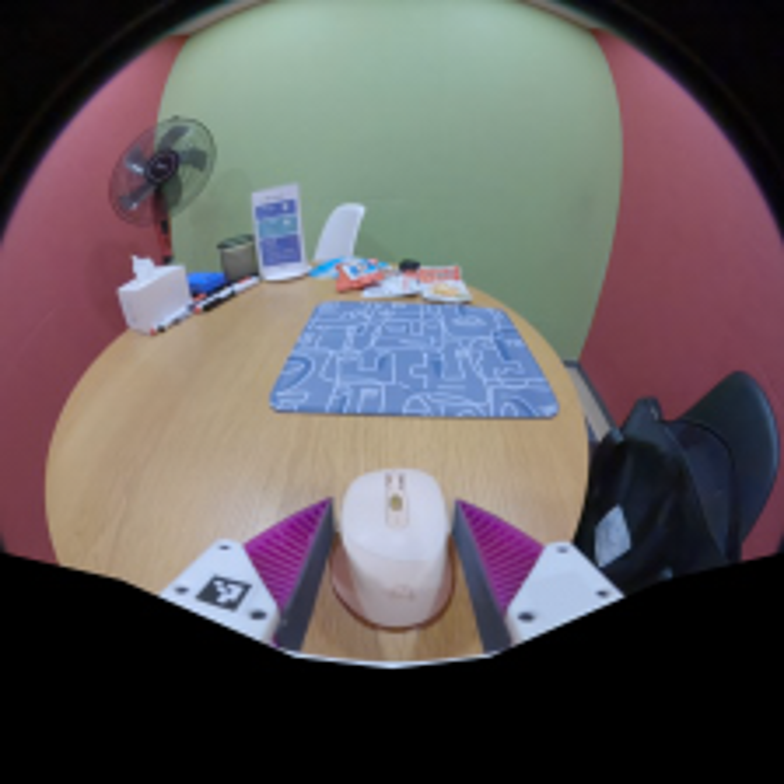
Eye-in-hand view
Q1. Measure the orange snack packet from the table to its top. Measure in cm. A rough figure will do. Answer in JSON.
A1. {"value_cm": 3}

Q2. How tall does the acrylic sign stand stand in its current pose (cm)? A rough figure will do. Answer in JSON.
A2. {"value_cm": 18}

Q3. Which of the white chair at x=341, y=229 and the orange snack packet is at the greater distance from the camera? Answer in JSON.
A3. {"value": "white chair"}

